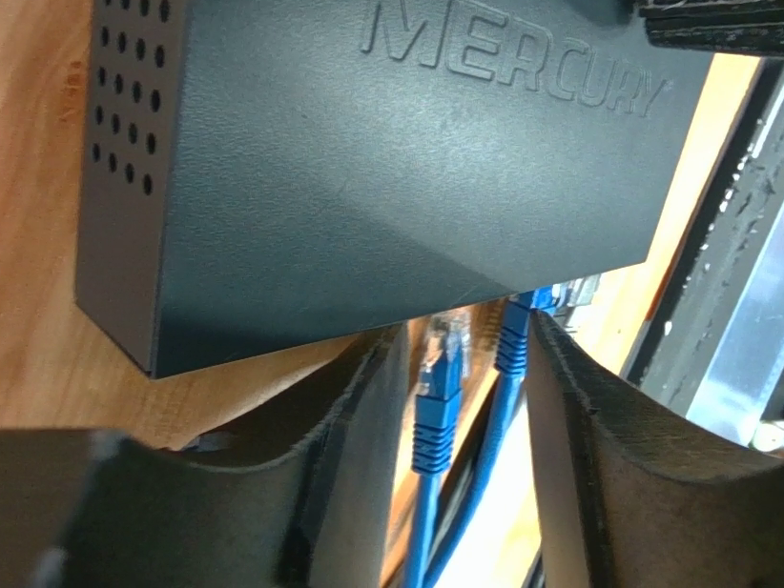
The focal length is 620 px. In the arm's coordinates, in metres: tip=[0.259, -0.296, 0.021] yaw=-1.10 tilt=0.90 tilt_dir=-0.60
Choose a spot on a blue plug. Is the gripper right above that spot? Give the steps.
Blue plug: pixel (438, 395)
Going straight down, the gripper lands at: (464, 329)
Offset right in the picture ≈ -0.002 m
Offset up in the picture ≈ -0.022 m
Picture right, in the arm's axes = (cos(yaw), sin(yaw)) = (cos(-1.10), sin(-1.10)) = (0.454, -0.891)
Picture up, in the arm's axes = (-sin(yaw), cos(yaw)) = (0.891, 0.454)
Move = offset right · picture right + offset up · picture up = -0.002 · (0.454, -0.891) + (-0.022) · (0.891, 0.454) = (-0.021, -0.008) m
Goal = tip + move = (0.259, -0.296) + (-0.021, -0.008) = (0.238, -0.304) m
Distance to move = √((-0.021)² + (-0.008)²) = 0.022 m
Lined up (within 0.02 m)? 0.022 ≥ 0.02, so no
